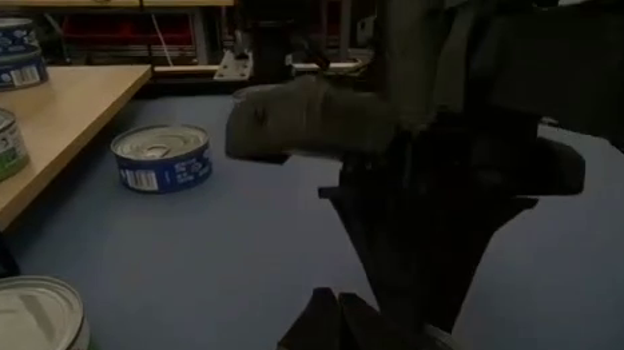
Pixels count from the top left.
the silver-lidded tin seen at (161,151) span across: 3.0 inches
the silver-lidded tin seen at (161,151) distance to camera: 14.7 inches
